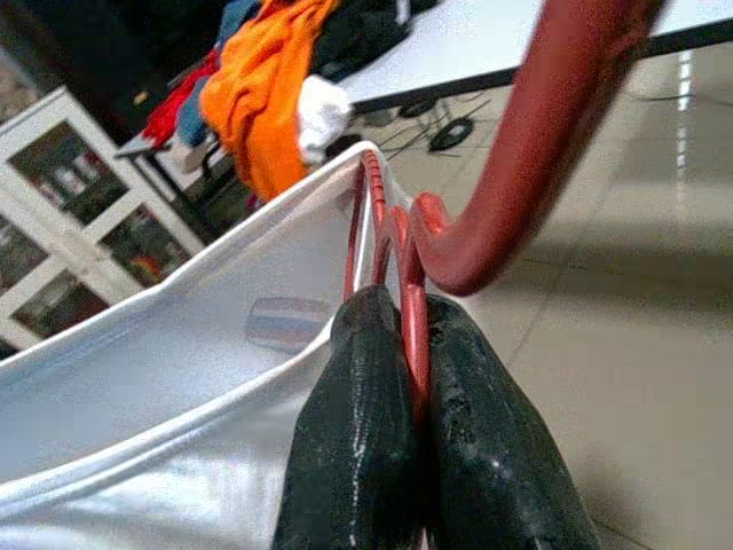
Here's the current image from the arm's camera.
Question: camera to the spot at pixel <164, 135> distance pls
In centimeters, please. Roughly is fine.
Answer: approx. 100 centimeters

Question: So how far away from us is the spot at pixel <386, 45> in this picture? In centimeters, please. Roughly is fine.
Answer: approx. 72 centimeters

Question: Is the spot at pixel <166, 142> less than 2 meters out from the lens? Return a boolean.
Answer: true

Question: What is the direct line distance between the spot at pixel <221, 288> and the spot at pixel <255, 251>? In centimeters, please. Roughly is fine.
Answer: approx. 2 centimeters

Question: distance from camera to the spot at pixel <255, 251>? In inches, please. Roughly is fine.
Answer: approx. 8 inches

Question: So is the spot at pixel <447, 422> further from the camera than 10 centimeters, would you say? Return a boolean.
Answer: false

